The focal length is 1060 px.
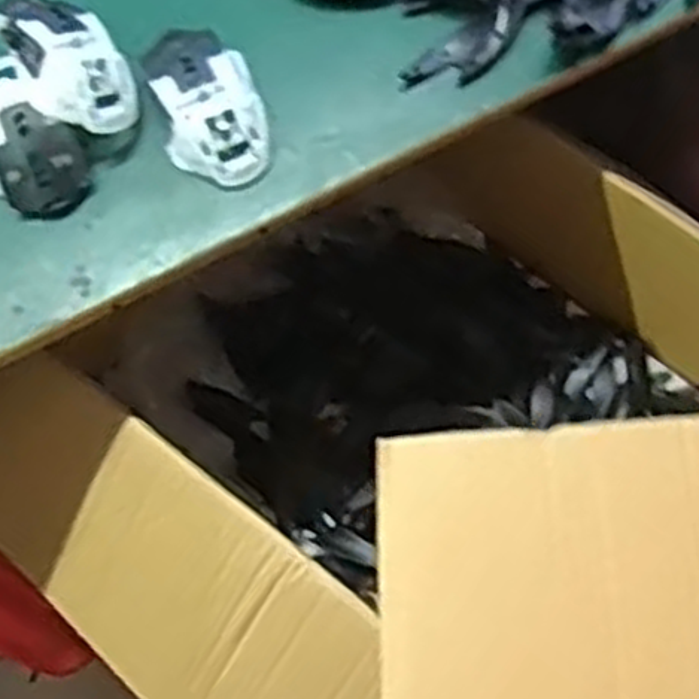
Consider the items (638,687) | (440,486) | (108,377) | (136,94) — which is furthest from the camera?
(108,377)

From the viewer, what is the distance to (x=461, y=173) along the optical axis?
3.321ft

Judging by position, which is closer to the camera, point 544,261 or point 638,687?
point 638,687

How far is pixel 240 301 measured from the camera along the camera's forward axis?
990mm

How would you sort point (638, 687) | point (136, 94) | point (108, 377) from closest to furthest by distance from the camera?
point (638, 687) < point (136, 94) < point (108, 377)

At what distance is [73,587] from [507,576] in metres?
0.42

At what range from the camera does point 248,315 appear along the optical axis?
3.250 ft

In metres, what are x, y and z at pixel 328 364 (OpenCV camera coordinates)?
(-0.018, 0.014, 0.989)

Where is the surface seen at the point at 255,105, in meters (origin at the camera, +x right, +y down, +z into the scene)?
(-0.060, -0.161, 0.706)

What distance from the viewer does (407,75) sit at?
0.73 meters

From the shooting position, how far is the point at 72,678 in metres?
1.30

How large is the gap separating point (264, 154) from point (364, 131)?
6.9 cm

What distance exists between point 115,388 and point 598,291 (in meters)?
0.45

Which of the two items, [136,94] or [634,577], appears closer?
[634,577]

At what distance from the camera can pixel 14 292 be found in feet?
2.26

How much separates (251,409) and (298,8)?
0.37 meters

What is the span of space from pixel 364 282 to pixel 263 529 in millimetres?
344

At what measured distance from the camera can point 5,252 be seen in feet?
2.31

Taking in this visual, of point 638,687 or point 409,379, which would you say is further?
point 409,379

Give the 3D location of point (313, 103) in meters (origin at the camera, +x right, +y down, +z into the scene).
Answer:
(-0.023, -0.168, 0.733)

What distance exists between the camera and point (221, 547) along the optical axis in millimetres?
731

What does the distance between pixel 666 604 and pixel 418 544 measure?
0.397 ft

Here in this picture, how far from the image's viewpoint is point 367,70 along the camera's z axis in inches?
29.10
